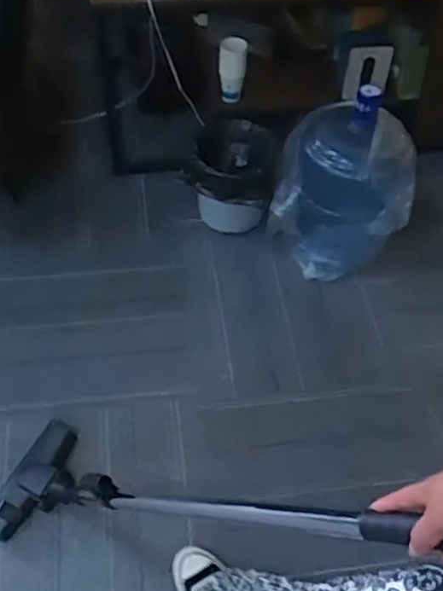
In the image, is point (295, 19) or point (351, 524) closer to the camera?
point (351, 524)

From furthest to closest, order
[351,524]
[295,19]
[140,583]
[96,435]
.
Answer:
[295,19] → [96,435] → [140,583] → [351,524]

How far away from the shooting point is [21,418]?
4.916ft

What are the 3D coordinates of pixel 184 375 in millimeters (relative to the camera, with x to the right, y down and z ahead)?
(-87, 191, 1582)

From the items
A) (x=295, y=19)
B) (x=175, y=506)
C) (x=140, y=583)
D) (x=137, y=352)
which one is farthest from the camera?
(x=295, y=19)

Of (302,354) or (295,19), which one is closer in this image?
(302,354)

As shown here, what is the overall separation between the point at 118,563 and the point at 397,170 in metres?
1.073

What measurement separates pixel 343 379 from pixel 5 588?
2.826 ft

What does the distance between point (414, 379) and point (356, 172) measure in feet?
1.765

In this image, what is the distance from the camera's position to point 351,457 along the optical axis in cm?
149.7

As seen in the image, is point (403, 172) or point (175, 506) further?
point (403, 172)

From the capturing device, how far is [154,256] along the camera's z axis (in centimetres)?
176.3

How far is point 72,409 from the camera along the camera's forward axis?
1512 mm

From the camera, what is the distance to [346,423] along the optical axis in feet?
5.091

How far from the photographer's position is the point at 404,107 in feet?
6.799

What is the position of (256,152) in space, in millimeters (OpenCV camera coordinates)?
(97, -397, 1832)

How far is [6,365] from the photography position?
156.2 centimetres

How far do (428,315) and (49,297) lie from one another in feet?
3.232

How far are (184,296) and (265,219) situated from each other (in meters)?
0.300

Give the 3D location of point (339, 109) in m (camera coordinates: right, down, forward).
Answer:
(0.303, -0.478, 1.704)

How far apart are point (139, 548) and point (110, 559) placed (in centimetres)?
6.0

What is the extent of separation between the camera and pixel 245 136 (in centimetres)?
181.4

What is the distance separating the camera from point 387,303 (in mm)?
1761
